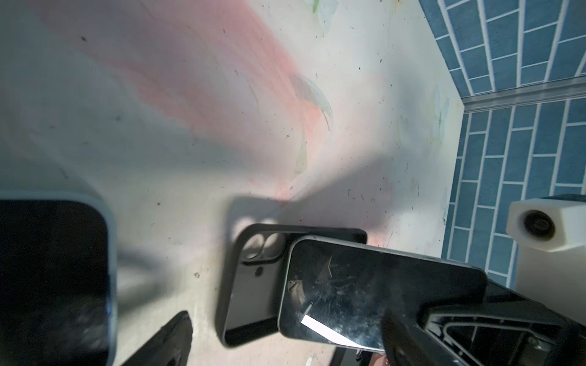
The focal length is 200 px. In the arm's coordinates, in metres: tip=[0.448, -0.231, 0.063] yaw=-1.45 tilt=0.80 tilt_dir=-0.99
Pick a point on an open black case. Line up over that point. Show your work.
Open black case: pixel (247, 285)
Going straight down, the gripper lands at: (232, 279)
Offset right in the image: about 0.012 m
Offset up in the image: about -0.009 m
Image right, in the arm's axes = (cos(yaw), sin(yaw)) = (cos(-1.45), sin(-1.45)) = (0.121, -0.993)
Image up, in the arm's axes = (-sin(yaw), cos(yaw)) = (0.993, 0.121)
Move = offset right * image right + offset up * image up = 0.012 * (0.121, -0.993) + (-0.009) * (0.993, 0.121) = (-0.007, -0.013) m
Target = tip + move = (0.448, -0.231) + (-0.007, -0.013) = (0.441, -0.244) m
Distance to move = sqrt((-0.007)^2 + (-0.013)^2) = 0.015 m
Lined up before moving (within 0.02 m)? 0.015 < 0.02, so yes
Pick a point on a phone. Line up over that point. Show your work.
Phone: pixel (365, 291)
Going straight down, the gripper lands at: (232, 279)
Offset right in the image: about 0.074 m
Offset up in the image: about -0.015 m
Image right, in the arm's axes = (cos(yaw), sin(yaw)) = (cos(-1.45), sin(-1.45)) = (0.121, -0.993)
Image up, in the arm's axes = (-sin(yaw), cos(yaw)) = (0.993, 0.121)
Move = offset right * image right + offset up * image up = 0.074 * (0.121, -0.993) + (-0.015) * (0.993, 0.121) = (-0.006, -0.075) m
Target = tip + move = (0.448, -0.231) + (-0.006, -0.075) = (0.442, -0.306) m
Distance to move = sqrt((-0.006)^2 + (-0.075)^2) = 0.075 m
Lined up before moving (within 0.02 m)? 0.075 >= 0.02, so no
